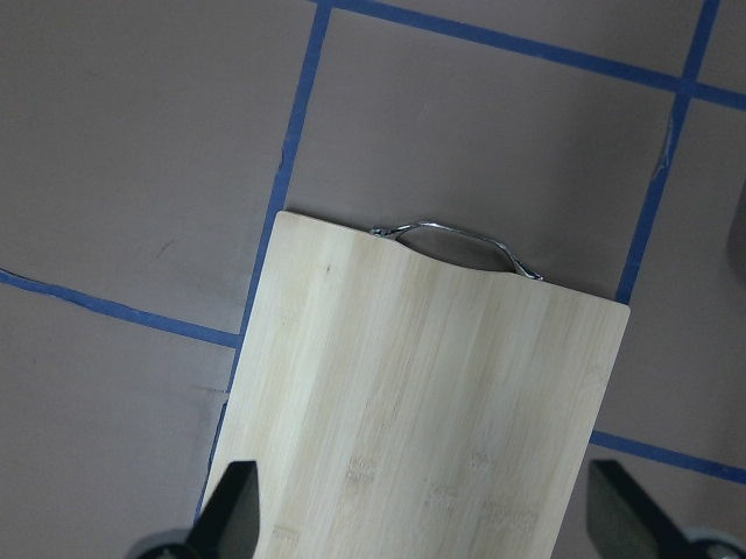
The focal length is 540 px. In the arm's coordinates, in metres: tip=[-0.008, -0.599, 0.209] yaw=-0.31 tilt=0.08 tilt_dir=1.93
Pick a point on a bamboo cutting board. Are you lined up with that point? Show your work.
Bamboo cutting board: at (415, 401)
Where the gripper would land: (412, 352)
Gap right in the image: about 0.002 m
Gap up in the image: about -0.033 m
Image right, in the arm's axes = (cos(yaw), sin(yaw)) = (cos(-0.31), sin(-0.31)) = (0.952, -0.305)
Image up, in the arm's axes = (-sin(yaw), cos(yaw)) = (0.305, 0.952)
Move = gap right * image right + gap up * image up = 0.002 * (0.952, -0.305) + (-0.033) * (0.305, 0.952) = (-0.008, -0.032) m
Goal = tip + move = (-0.008, -0.599) + (-0.008, -0.032) = (-0.016, -0.631) m
Length of the move = sqrt((-0.008)^2 + (-0.032)^2) = 0.033 m
Lined up (within 0.02 m)? 0.033 >= 0.02, so no
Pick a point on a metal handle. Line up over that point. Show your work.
Metal handle: at (381, 232)
Where the gripper would land: (412, 352)
Gap right in the image: about -0.018 m
Gap up in the image: about 0.080 m
Image right, in the arm's axes = (cos(yaw), sin(yaw)) = (cos(-0.31), sin(-0.31)) = (0.952, -0.305)
Image up, in the arm's axes = (-sin(yaw), cos(yaw)) = (0.305, 0.952)
Move = gap right * image right + gap up * image up = -0.018 * (0.952, -0.305) + 0.080 * (0.305, 0.952) = (0.007, 0.082) m
Goal = tip + move = (-0.008, -0.599) + (0.007, 0.082) = (-0.001, -0.517) m
Length of the move = sqrt(0.007^2 + 0.082^2) = 0.082 m
Lined up already (within 0.02 m)? 0.082 >= 0.02, so no
